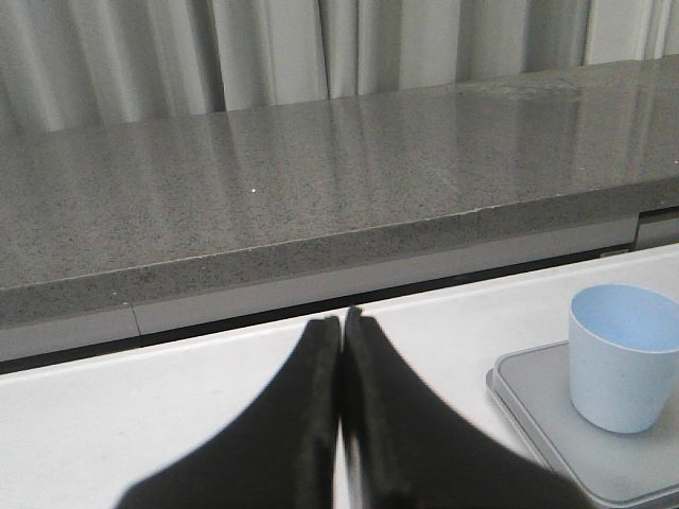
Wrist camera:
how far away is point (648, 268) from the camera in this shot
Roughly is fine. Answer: 61 centimetres
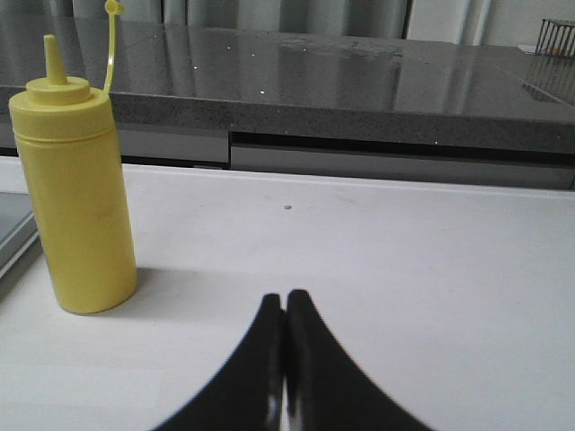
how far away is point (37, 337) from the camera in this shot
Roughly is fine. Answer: 33 centimetres
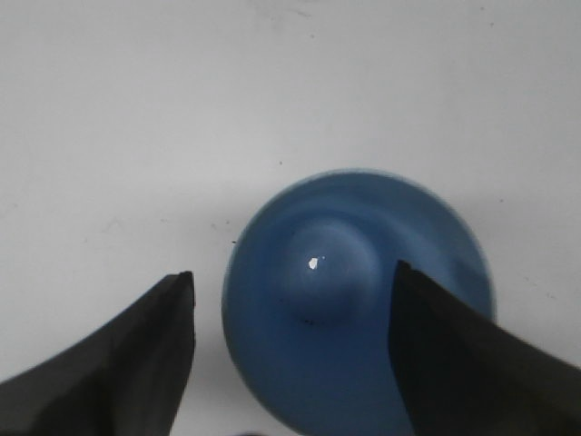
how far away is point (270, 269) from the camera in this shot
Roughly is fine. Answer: 20 centimetres
